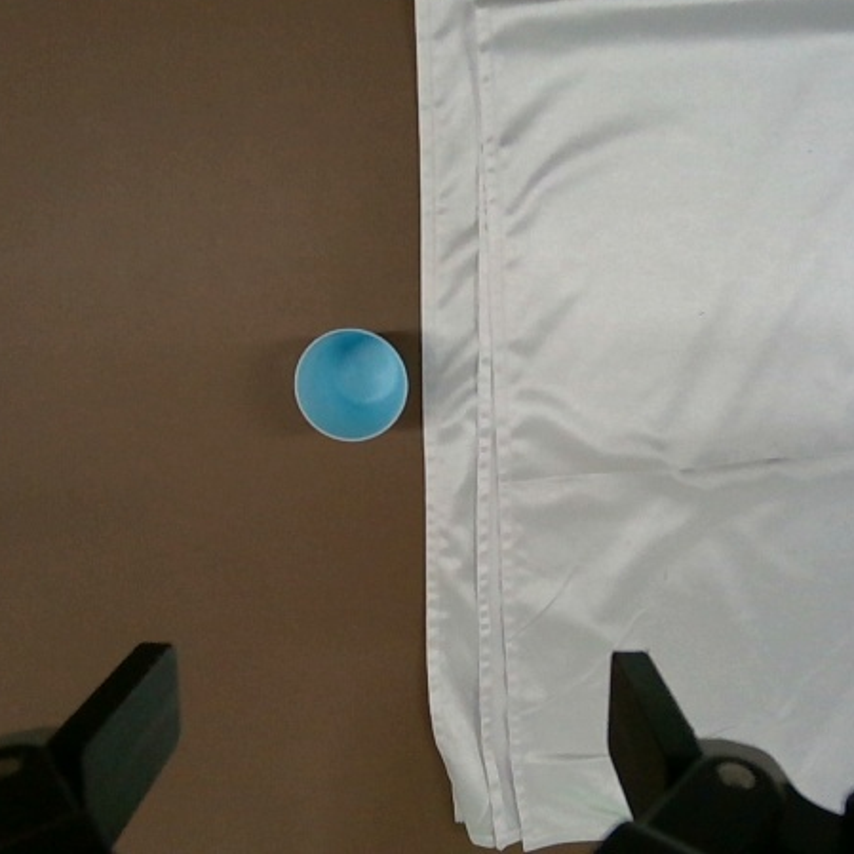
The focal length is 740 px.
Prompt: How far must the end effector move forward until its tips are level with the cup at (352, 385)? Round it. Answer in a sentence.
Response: The approach depth from the fingertips to the cup at (352, 385) is about 17 in.

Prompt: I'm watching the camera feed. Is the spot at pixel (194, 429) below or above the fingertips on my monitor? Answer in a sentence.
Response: In the picture, the spot at pixel (194, 429) is above the fingertips.

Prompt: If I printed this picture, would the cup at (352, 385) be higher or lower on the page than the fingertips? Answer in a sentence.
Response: The cup at (352, 385) is higher in the picture.

